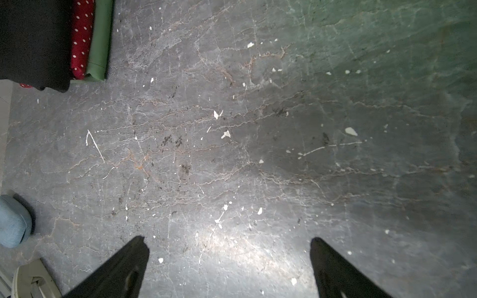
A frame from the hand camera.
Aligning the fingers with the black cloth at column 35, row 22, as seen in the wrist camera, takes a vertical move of 127 mm up.
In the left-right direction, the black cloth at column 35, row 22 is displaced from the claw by 244 mm left.
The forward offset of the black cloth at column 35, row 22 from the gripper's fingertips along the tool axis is 187 mm.
